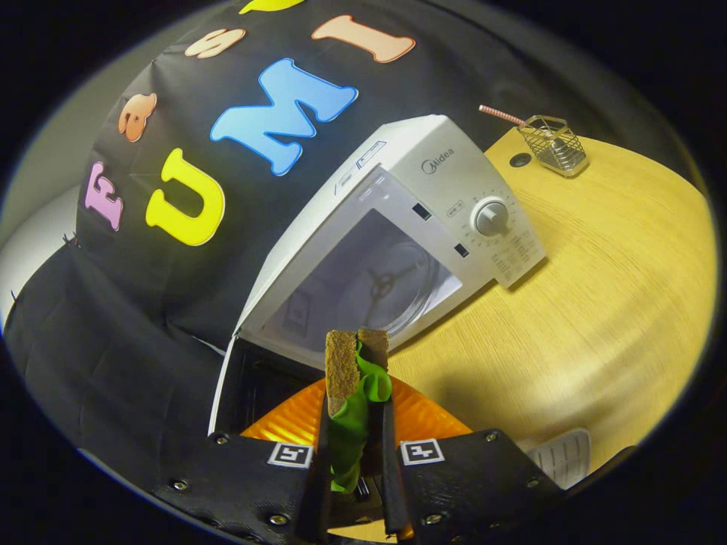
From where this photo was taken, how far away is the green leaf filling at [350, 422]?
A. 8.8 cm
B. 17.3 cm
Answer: A. 8.8 cm
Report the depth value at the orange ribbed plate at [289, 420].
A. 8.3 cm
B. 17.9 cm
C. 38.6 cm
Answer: A. 8.3 cm
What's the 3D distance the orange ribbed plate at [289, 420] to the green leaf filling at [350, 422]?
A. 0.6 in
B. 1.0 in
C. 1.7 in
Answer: B. 1.0 in
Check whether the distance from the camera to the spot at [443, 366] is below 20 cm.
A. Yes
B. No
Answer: B. No
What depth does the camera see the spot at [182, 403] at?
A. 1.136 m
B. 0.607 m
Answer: B. 0.607 m
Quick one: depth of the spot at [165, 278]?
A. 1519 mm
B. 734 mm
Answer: B. 734 mm
